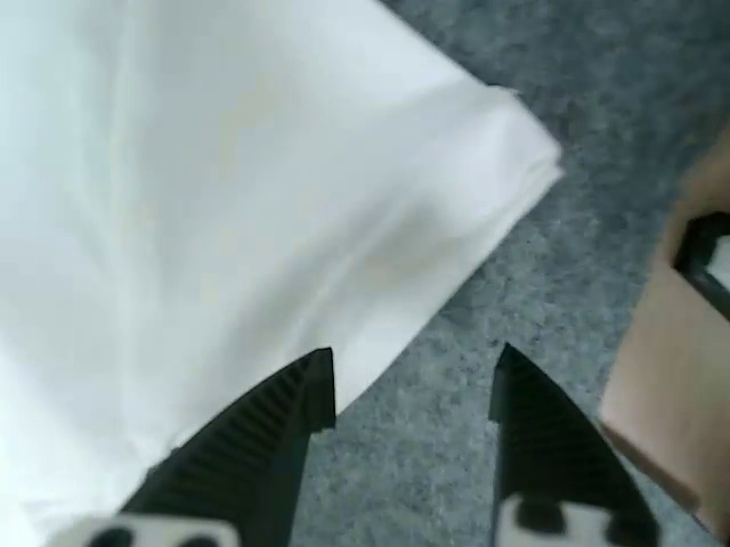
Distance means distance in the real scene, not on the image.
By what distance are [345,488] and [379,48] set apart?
4.94 inches

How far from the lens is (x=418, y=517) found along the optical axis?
16.1 cm

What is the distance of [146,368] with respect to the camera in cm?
15.0

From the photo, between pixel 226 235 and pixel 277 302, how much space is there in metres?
0.02

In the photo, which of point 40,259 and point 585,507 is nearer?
point 585,507

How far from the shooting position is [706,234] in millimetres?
134

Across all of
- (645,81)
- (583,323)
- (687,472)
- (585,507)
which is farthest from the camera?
(687,472)

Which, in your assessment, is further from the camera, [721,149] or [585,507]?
[721,149]

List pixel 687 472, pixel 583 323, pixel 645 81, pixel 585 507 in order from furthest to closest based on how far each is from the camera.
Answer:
pixel 687 472, pixel 583 323, pixel 645 81, pixel 585 507

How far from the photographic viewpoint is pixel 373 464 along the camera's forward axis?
0.512 ft

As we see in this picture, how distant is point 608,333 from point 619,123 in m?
0.05

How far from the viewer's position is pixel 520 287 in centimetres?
13.3

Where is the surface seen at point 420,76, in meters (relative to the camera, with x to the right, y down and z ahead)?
(0.013, -0.046, 0.120)

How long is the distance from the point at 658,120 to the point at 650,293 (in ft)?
0.16

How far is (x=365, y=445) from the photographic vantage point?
0.506 ft

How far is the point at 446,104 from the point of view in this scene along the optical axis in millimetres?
121

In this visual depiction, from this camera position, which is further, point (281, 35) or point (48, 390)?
point (48, 390)

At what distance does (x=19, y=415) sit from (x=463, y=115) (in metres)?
0.16

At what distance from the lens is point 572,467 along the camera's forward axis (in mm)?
85

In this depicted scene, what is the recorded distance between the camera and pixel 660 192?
0.398ft

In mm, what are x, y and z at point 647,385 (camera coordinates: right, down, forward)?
(81, 32, 148)

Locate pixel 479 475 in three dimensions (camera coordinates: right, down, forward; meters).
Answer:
(0.034, 0.060, 0.153)

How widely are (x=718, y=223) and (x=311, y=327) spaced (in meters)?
0.11
